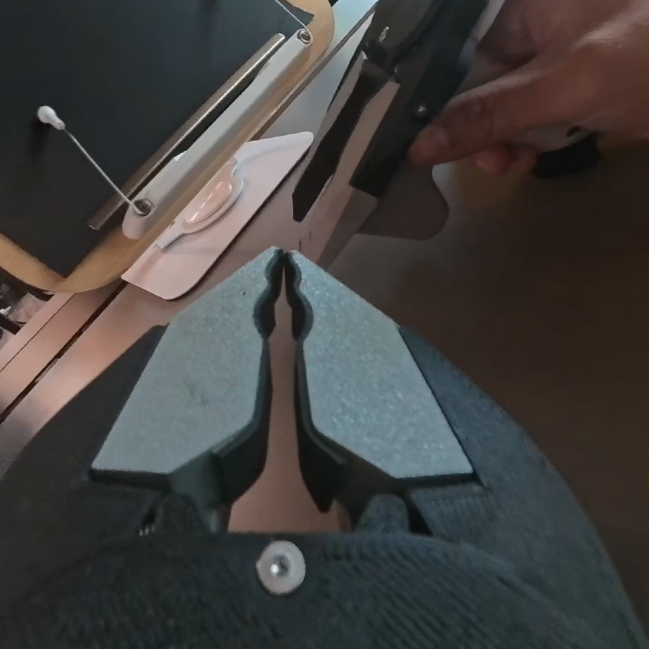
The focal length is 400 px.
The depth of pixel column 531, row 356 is 17.0 cm.
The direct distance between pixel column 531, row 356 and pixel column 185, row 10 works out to 33.0 cm.
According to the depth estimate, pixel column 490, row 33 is 16.1 cm from the camera.
